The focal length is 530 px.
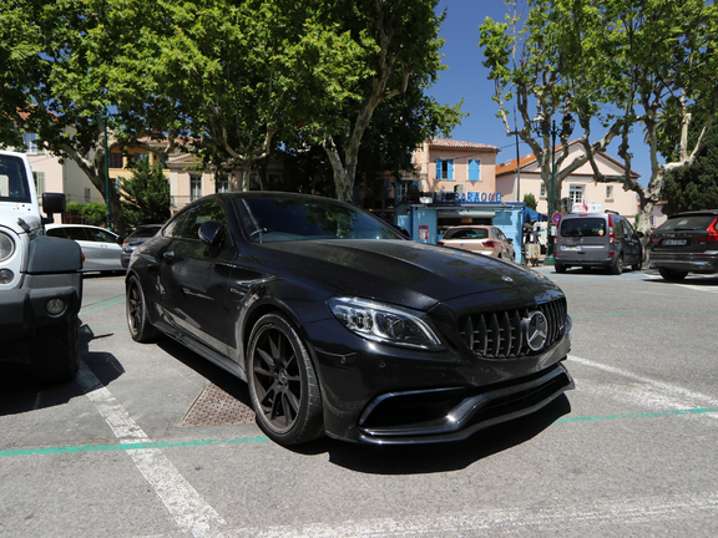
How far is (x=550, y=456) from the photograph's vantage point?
2.80m

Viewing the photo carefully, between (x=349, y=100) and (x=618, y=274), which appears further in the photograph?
(x=349, y=100)

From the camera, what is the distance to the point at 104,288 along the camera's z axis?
1104 cm

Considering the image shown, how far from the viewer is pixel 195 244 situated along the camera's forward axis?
419 cm

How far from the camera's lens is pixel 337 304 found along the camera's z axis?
8.63 ft

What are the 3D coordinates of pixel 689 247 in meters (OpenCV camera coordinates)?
(7.32, -0.48, 11.64)

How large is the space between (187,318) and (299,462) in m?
1.80

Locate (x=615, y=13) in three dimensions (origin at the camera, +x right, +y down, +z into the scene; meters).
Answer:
(10.14, -10.14, 20.90)

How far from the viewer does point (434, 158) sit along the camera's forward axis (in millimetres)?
42351

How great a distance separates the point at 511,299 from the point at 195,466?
1.86 metres

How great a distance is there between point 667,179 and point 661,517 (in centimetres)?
4744

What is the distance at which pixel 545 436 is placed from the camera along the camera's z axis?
3.07 metres

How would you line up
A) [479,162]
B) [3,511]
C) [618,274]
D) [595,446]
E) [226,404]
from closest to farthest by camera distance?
[3,511], [595,446], [226,404], [618,274], [479,162]

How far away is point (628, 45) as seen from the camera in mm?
21150

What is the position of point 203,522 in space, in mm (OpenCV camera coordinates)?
(-644, 1054, 2229)

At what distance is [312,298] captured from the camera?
2.73 meters

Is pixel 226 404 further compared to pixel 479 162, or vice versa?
pixel 479 162

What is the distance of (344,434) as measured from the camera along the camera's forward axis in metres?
2.55

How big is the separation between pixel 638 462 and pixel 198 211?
12.2ft

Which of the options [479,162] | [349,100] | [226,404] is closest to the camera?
[226,404]

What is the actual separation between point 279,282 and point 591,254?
14.9 meters

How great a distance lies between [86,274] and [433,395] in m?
14.7

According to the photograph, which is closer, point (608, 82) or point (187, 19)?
point (187, 19)
